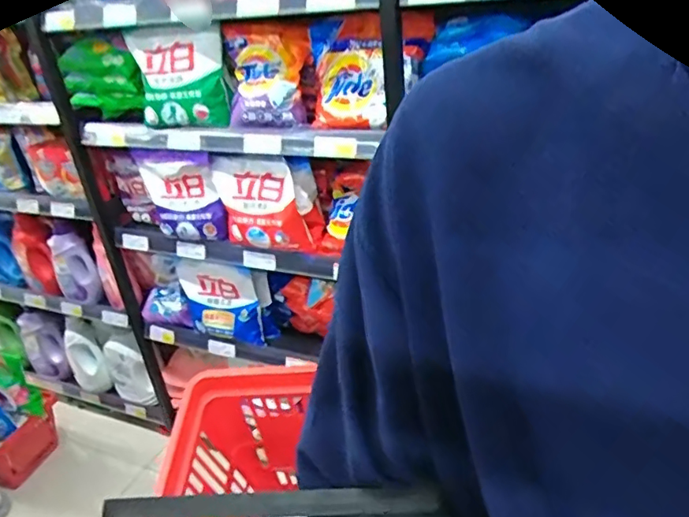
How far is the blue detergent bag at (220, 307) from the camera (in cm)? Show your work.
Edge pixels: (178, 262), (264, 344)
Physical span ~ 32.3 cm
Span in pixels = sqrt((264 - 178)**2 + (344 - 262)**2) = 119 px
Focal length ~ 550 px
Depth = focal length * physical span / span in pixels = 550 * 32.3 / 119 = 149.3 cm
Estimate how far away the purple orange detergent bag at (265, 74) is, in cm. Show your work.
Edge pixels: (270, 21), (270, 126)
Physical span ~ 22.4 cm
Span in pixels = 126 - 21 = 105 px
Depth = focal length * physical span / span in pixels = 550 * 22.4 / 105 = 117.3 cm
